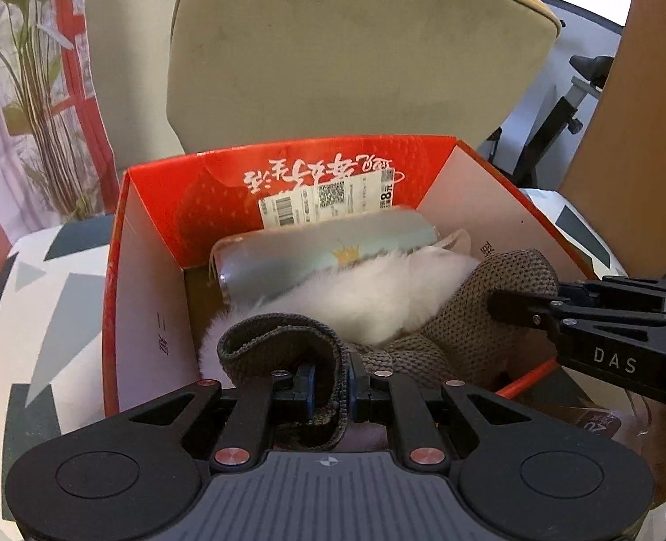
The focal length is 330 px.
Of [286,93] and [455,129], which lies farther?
[455,129]

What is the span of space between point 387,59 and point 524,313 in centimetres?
24.9

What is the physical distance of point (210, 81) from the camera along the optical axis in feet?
0.878

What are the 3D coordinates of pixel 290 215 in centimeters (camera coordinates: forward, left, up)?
(29.7, 3.8, 5.0)

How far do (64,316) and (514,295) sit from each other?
15.22 inches

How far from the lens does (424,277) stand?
0.210 metres

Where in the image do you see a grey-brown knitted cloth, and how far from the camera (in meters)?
[460, 327], 0.188 meters

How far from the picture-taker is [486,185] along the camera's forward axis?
279 millimetres

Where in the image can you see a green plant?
[48,114]

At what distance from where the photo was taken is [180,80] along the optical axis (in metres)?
0.270

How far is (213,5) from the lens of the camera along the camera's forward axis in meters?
0.191

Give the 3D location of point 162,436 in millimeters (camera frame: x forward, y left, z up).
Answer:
(60, 38, -37)

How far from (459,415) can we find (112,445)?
0.084 metres

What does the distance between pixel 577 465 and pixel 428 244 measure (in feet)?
0.727

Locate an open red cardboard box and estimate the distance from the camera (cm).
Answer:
(154,194), 22.8 cm

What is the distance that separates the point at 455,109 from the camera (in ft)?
1.121

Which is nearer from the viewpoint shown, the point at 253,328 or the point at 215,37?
the point at 253,328

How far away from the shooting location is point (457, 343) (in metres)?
0.185

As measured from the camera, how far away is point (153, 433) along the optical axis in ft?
0.199

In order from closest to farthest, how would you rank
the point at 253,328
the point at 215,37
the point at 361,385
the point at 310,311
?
the point at 361,385 → the point at 253,328 → the point at 310,311 → the point at 215,37
